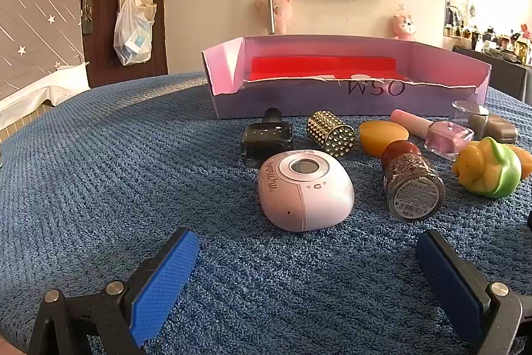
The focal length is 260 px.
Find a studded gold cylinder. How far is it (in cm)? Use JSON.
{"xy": [330, 133], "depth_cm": 17.9}
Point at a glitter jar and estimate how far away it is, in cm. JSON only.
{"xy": [413, 183], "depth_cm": 12.0}
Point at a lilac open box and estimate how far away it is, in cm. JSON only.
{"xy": [342, 95], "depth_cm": 24.2}
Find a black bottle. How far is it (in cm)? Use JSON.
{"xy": [265, 138], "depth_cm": 16.8}
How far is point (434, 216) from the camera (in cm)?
12.9
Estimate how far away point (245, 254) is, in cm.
10.8
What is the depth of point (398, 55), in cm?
43.9
